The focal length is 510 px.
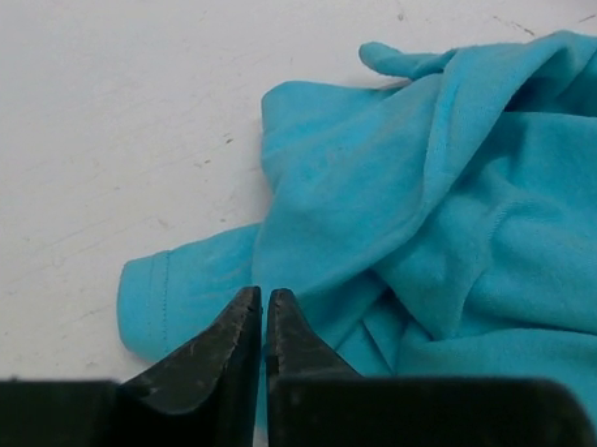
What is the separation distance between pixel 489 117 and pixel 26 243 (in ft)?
0.63

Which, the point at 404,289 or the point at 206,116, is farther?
the point at 206,116

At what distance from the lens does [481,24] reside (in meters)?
0.28

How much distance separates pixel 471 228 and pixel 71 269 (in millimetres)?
163

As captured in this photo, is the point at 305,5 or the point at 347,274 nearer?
the point at 347,274

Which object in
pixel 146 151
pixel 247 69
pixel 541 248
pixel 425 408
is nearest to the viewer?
pixel 425 408

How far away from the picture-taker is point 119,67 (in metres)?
0.28

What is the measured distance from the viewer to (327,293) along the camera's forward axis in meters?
0.15

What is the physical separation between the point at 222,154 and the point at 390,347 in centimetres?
12.6

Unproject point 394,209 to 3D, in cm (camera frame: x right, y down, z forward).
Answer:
(2.6, -0.4, 14.1)

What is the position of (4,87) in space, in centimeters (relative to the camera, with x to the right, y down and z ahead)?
(-16.2, -7.5, 27.8)

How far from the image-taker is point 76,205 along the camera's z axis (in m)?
0.23

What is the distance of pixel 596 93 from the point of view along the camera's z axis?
0.16 metres

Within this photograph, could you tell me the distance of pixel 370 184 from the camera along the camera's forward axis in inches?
5.79

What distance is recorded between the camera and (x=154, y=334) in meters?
0.18

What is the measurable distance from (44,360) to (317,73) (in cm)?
18.3

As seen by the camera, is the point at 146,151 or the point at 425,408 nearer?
the point at 425,408

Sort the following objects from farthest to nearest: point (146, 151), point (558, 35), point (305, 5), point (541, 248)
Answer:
point (305, 5) → point (146, 151) → point (558, 35) → point (541, 248)

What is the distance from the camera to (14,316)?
7.93 inches

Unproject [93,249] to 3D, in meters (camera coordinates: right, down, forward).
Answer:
(-0.088, 0.011, 0.216)

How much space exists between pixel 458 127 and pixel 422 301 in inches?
1.81

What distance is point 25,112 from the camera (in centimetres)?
26.6

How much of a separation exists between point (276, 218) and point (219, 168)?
0.08m
